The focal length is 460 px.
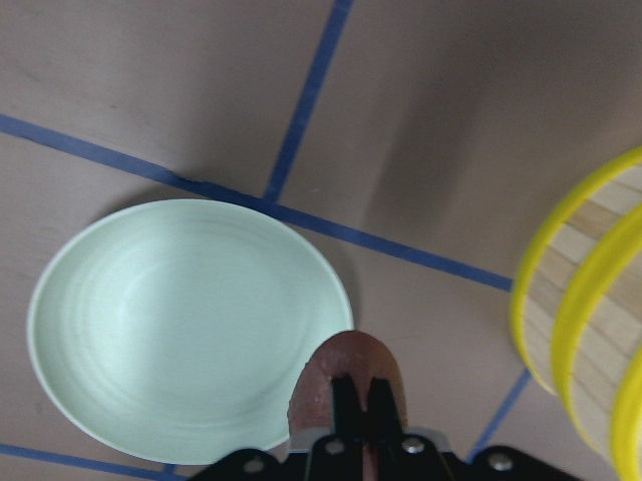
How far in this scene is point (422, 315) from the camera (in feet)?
1.10

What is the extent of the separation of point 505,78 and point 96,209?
0.26m

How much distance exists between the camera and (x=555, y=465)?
0.42m

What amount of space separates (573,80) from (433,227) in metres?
0.12

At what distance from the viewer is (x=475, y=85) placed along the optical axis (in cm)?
27.7

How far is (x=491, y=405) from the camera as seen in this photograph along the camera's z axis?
379 millimetres

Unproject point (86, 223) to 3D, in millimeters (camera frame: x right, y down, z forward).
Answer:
(-146, -10, 283)

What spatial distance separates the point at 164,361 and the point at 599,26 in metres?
0.35

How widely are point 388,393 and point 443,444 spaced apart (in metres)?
0.03

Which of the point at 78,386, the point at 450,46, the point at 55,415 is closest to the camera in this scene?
the point at 450,46

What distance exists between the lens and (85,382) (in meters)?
0.31

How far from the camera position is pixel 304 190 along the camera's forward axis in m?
0.29

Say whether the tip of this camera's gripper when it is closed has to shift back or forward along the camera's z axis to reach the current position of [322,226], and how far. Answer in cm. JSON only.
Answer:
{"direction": "forward", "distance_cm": 14.1}

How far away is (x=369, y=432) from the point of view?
0.454ft

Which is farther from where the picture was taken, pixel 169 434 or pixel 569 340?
pixel 169 434

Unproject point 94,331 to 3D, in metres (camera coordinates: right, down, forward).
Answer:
(-0.151, 0.060, 0.304)

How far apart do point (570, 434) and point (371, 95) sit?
34.2cm

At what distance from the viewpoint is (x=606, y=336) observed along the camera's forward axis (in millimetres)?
247

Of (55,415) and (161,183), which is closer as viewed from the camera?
(161,183)

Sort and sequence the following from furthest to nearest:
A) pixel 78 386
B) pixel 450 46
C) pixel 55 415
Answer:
1. pixel 55 415
2. pixel 78 386
3. pixel 450 46

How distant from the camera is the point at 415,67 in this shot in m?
0.27

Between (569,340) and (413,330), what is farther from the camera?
(413,330)

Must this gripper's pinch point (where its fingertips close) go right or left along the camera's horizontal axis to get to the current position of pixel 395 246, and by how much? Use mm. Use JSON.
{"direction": "right", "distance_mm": 36}

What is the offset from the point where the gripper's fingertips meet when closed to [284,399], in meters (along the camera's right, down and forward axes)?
(-0.042, 0.059, 0.180)

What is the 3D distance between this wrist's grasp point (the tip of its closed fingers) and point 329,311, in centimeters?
15.0

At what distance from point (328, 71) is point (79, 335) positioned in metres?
0.23

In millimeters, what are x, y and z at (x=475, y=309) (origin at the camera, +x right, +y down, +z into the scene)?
(110, 51, 340)
